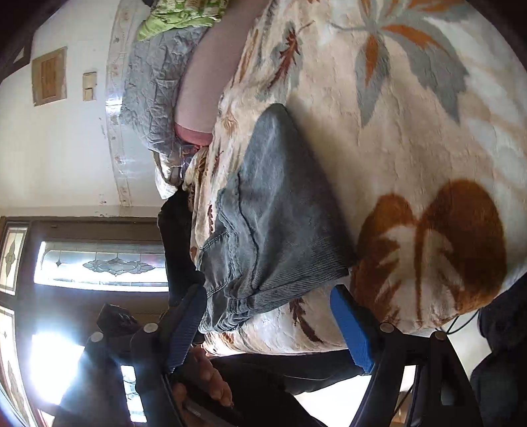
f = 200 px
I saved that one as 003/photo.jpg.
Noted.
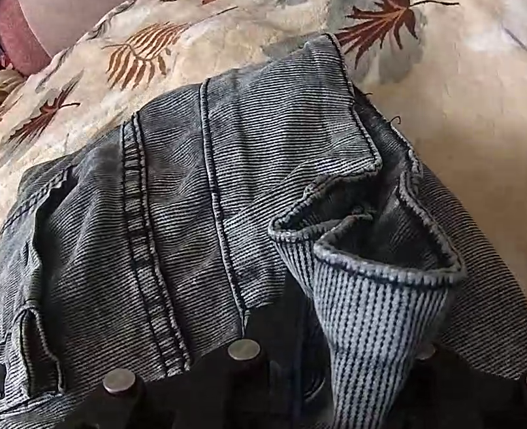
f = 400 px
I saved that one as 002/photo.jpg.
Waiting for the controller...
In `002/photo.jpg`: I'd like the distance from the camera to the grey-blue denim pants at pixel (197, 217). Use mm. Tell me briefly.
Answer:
142 millimeters.
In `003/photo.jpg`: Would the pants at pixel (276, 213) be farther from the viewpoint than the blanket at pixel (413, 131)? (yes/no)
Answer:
Yes
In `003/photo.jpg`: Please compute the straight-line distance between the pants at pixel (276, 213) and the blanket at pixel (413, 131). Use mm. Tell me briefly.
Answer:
Close to 123 millimeters.
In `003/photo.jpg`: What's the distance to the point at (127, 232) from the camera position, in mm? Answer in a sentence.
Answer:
I'd estimate 1292 millimeters.
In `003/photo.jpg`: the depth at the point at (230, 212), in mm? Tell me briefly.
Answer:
Close to 257 millimeters.
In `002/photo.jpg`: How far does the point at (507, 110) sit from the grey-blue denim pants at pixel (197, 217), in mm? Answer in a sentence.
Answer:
I'd say 161 millimeters.
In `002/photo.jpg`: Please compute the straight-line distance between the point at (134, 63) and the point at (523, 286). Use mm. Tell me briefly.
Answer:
400 millimeters
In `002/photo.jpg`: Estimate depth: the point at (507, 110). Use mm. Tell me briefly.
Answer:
173 millimeters, roughly.
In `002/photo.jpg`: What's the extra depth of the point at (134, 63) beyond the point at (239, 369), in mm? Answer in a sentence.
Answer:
The point at (134, 63) sits 316 millimeters further back.
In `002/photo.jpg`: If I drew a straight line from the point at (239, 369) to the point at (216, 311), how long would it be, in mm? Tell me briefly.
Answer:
Roughly 50 millimeters.
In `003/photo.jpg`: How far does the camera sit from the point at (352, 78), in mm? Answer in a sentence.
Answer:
It's about 114 millimeters away.
